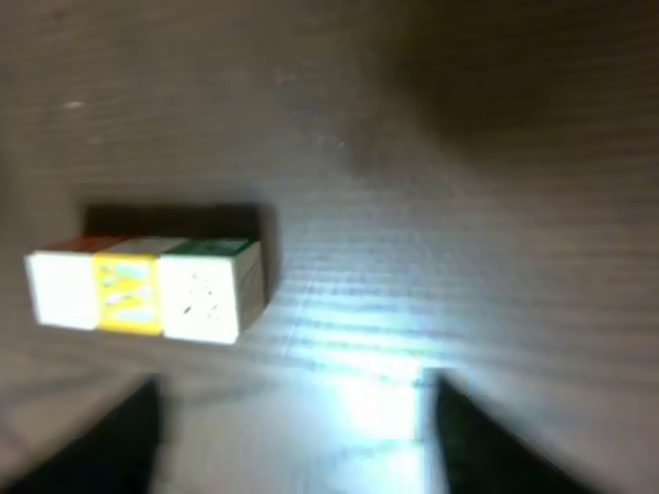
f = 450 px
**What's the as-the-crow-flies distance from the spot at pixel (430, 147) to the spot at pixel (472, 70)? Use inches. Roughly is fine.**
1 inch

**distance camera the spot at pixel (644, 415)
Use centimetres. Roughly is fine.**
I'd estimate 16 centimetres.

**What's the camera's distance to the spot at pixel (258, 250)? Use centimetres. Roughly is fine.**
Approximately 17 centimetres.

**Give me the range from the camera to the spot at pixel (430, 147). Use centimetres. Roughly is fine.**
About 15 centimetres.

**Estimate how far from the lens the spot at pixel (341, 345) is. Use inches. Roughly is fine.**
Its depth is about 7 inches.

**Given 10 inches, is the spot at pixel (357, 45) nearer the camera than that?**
Yes.

